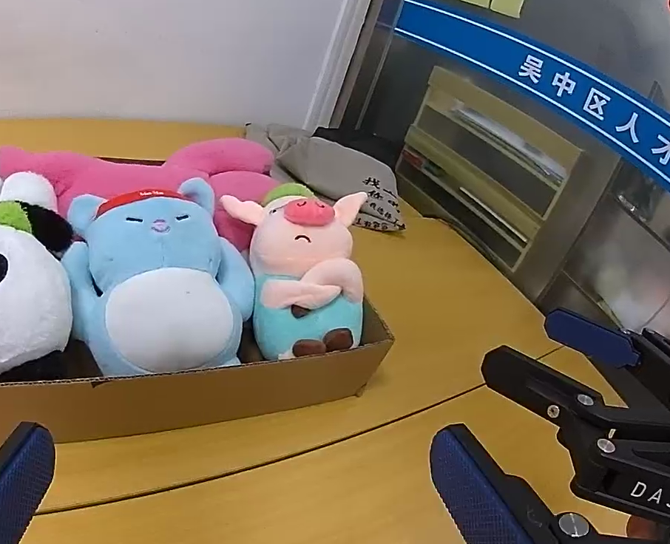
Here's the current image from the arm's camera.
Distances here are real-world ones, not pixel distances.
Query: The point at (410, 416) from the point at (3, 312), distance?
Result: Best guess: 15.6 inches.
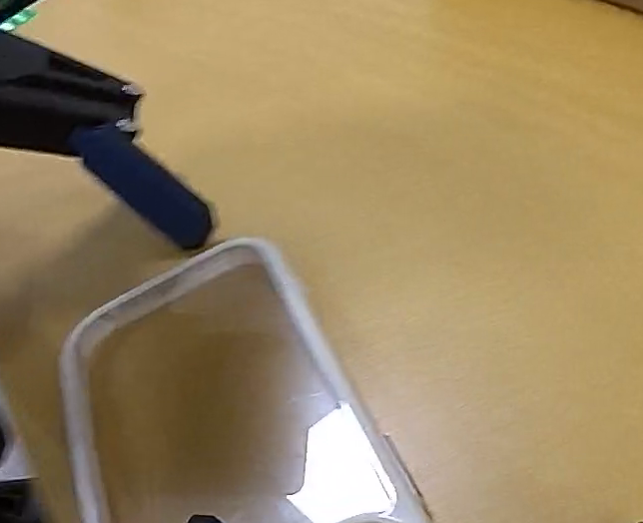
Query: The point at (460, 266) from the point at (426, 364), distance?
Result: Best guess: 1.3 inches.
